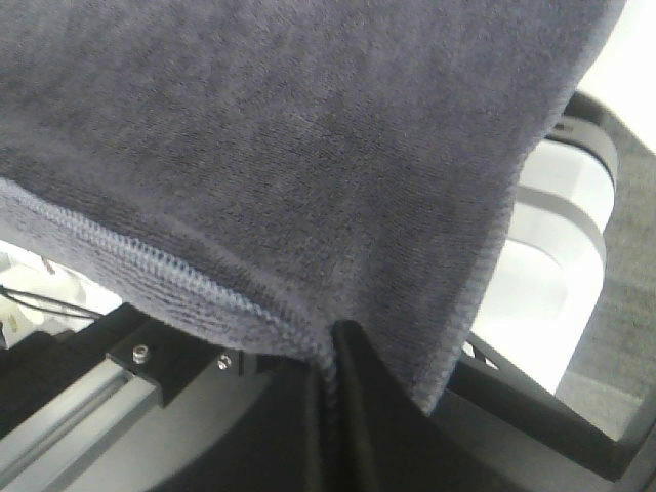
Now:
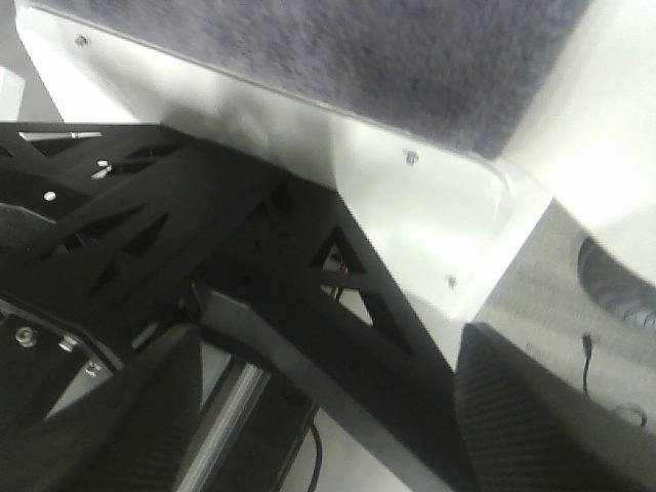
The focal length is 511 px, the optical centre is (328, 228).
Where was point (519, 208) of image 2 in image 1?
[561, 287]
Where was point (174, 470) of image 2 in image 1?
on the gripper
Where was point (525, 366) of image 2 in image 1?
on the gripper
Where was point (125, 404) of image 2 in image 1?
on the gripper
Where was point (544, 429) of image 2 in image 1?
on the gripper
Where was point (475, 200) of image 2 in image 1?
[522, 282]
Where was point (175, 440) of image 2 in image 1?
on the gripper
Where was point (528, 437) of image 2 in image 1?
on the gripper
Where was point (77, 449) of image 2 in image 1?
on the gripper
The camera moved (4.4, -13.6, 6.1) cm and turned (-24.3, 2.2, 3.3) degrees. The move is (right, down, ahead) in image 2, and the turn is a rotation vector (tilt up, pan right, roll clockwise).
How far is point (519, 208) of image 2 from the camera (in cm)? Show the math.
Match in image 1: (561, 287)
Lens distortion: small
With the camera's turn undone = (561, 287) rotated by (24.3, -2.2, -3.3) degrees = (545, 52)
Parallax in y = 52 - 208 = -156 px
Pixels from centre = 52 - 228 = -176 px
Depth = (focal length * move down - pixels from centre * move ahead) / parallax = (511 * (-13.6) - (-176) * 6.1) / (-156) = (-6949.6 - (-1073.6)) / (-156) = -5876 / (-156) = 37.7 cm
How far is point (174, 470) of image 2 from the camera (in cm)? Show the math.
Match in image 1: it moves with the camera, so can't triangulate
Depth ≈ 10.3 cm
